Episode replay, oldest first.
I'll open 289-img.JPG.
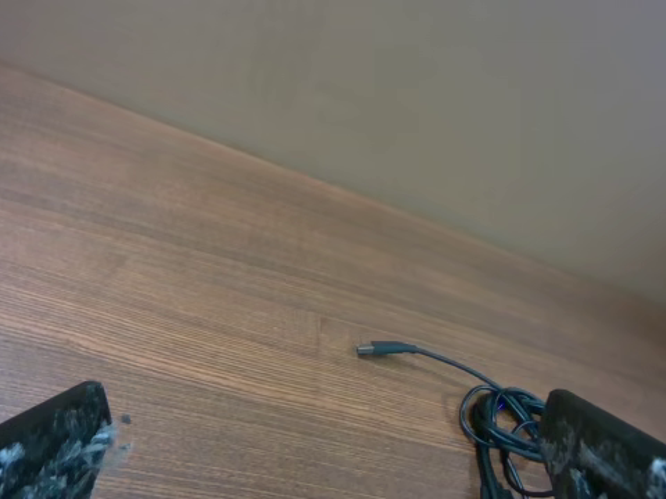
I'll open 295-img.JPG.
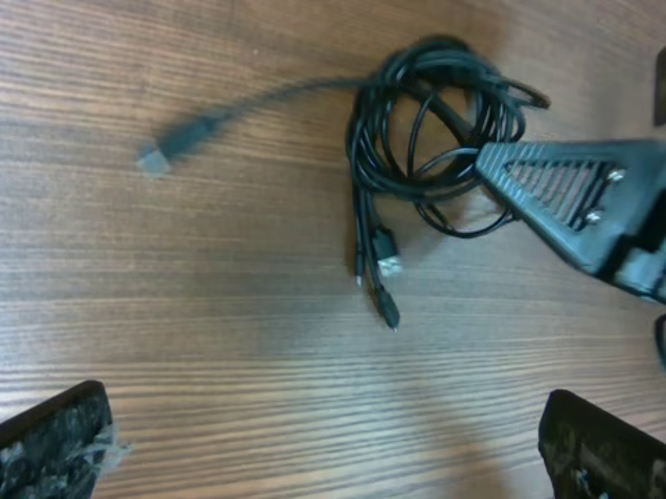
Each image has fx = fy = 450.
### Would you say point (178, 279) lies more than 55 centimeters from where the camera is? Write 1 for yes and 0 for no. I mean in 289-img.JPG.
0

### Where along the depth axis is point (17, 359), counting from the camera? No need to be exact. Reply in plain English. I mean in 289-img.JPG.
Around 25 centimeters.

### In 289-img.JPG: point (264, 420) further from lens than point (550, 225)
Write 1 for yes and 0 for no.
0

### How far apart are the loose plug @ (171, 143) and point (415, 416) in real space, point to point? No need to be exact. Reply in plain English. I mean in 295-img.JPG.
I get 27 centimeters.

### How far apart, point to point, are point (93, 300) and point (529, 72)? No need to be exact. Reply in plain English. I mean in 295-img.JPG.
29 centimeters or so.

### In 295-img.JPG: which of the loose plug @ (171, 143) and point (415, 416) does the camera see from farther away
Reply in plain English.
Point (415, 416) is the more distant one.

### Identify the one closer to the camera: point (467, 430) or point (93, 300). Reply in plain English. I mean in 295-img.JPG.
The closer one is point (93, 300).

